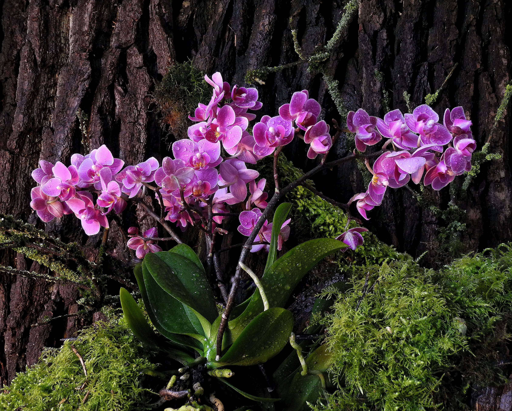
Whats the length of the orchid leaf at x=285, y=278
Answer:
It's about 13.3 cm long.
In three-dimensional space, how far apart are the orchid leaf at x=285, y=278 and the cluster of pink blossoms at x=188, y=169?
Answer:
The distance is about 14.1 cm.
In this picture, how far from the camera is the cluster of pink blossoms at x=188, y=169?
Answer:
Around 43.8 cm.
